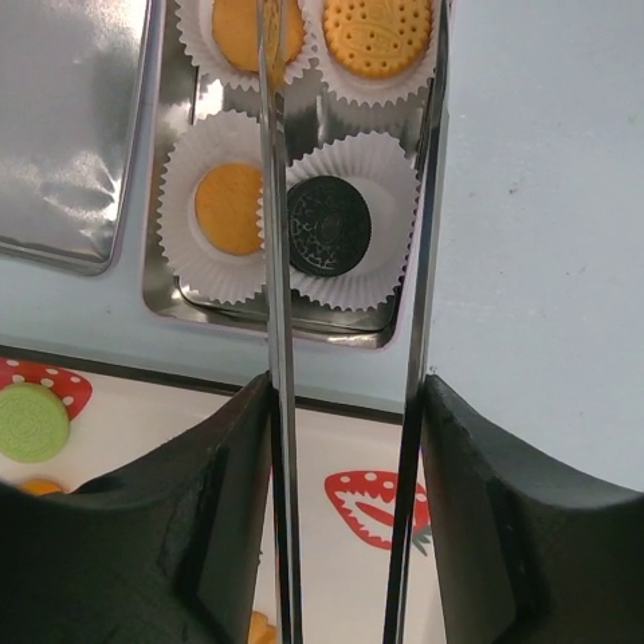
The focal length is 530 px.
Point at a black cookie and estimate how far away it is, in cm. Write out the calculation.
Location: (329, 213)
Edge pixels: (327, 176), (332, 276)
Apparent size = sqrt((332 - 327)^2 + (276 - 176)^2) = 100 px
Physical size ≈ 4.6 cm
Distance from the camera = focal length * physical size / apparent size = 530 * 4.6 / 100 = 24.4 cm
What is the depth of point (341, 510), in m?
0.288
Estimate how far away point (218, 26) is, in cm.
23.3
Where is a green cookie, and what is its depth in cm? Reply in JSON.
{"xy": [24, 416], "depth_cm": 27.9}
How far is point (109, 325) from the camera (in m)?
0.279
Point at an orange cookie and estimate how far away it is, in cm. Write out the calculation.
Location: (377, 39)
Edge pixels: (326, 39), (428, 39)
Apparent size = 428 - 326 = 102 px
Physical size ≈ 4.5 cm
Distance from the camera = focal length * physical size / apparent size = 530 * 4.5 / 102 = 23.4 cm
